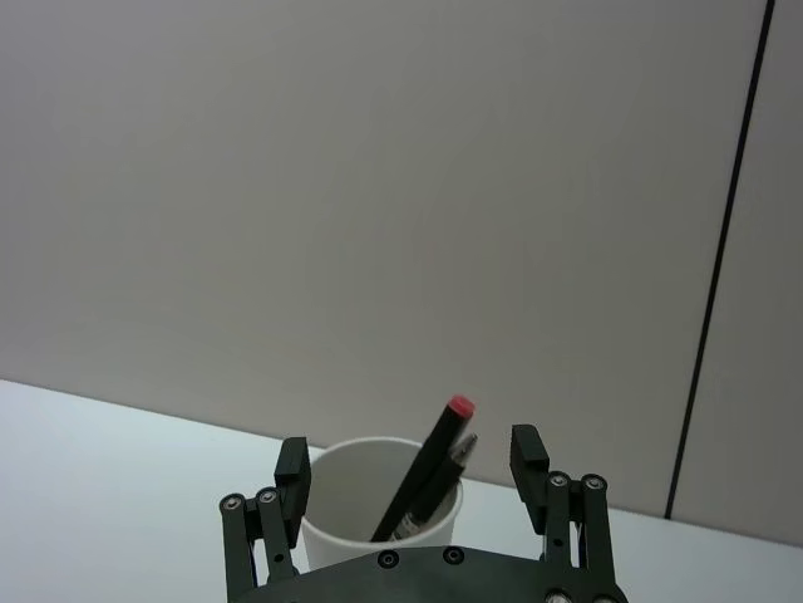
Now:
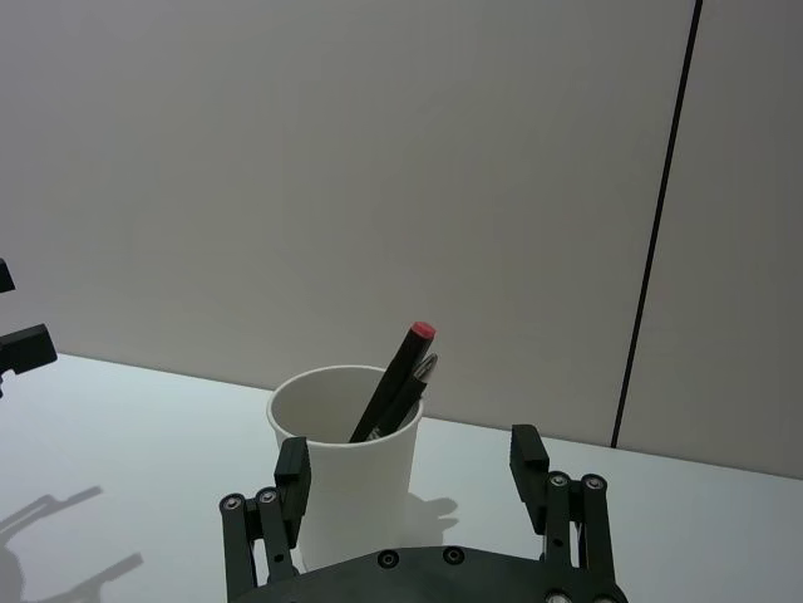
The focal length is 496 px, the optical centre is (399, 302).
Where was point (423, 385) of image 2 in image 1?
[461, 468]
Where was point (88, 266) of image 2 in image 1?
[116, 316]
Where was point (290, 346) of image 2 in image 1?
[318, 400]
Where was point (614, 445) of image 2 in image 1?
[668, 516]
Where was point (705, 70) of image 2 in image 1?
[768, 116]
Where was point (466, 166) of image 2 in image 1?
[503, 218]
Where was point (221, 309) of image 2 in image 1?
[247, 361]
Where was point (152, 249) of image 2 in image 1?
[179, 299]
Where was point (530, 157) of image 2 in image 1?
[572, 208]
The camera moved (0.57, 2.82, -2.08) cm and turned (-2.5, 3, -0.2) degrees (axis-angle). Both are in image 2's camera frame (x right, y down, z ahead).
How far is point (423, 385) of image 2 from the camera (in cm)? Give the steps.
Same point in image 1: (461, 468)
Lens distortion: small
Corrected for the turn = (461, 468) rotated by (2.5, -3, 0.2) degrees = (434, 444)
Shift in y = 444 − 385 = 59 px
Pixels from centre = 444 − 302 = 142 px
Depth = (focal length × move down − pixels from centre × move ahead) / shift = (496 × 2.82 − 142 × (-2.08)) / 59 = (1398.72 − (-295.36)) / 59 = 1694.08 / 59 = 28.7 cm
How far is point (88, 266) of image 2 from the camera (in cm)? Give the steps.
Same point in image 1: (116, 316)
Lens distortion: small
Corrected for the turn = (116, 316) rotated by (2.5, -3, 0.2) degrees = (81, 293)
Shift in y = 293 − 266 = 27 px
Pixels from centre = 293 − 302 = -9 px
Depth = (focal length × move down − pixels from centre × move ahead) / shift = (496 × 2.82 − (-9) × (-2.08)) / 27 = (1398.72 − 18.72) / 27 = 1380 / 27 = 51.1 cm
